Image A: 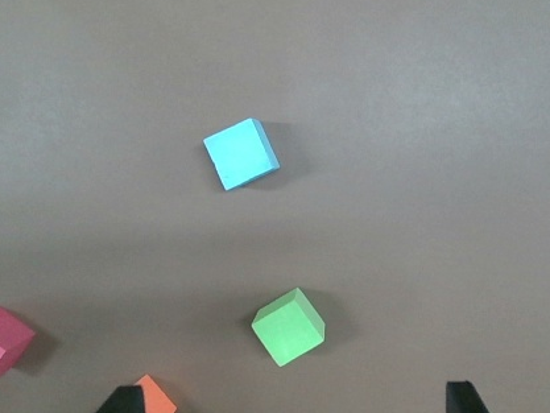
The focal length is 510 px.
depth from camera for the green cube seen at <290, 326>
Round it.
58 cm
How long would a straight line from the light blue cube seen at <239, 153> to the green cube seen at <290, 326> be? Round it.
20 cm
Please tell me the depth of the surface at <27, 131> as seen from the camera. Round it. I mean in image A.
66 cm
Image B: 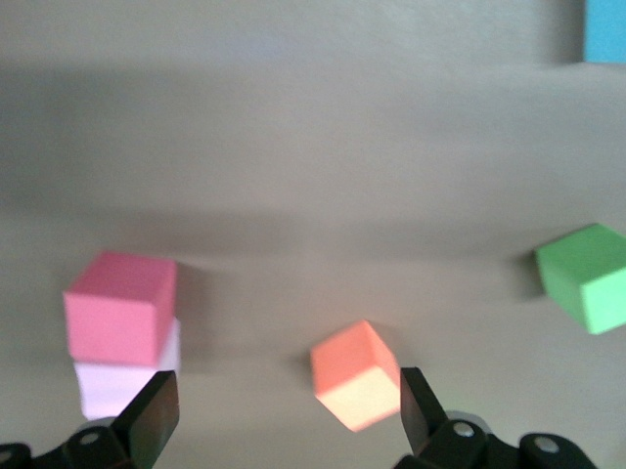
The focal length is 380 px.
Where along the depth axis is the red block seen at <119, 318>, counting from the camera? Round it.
26 cm
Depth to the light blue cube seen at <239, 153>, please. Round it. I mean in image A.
57 cm
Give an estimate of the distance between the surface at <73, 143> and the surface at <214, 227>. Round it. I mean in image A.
20 cm
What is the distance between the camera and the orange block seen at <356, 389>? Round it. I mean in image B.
32 cm
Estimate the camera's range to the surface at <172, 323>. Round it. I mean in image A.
66 cm
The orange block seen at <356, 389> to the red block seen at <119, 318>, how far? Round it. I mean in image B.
19 cm
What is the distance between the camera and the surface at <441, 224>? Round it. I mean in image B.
32 cm
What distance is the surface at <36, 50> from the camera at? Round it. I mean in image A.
65 cm
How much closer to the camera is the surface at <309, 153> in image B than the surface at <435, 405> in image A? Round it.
34 cm
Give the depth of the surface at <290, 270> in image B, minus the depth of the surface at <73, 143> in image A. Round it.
-32 cm
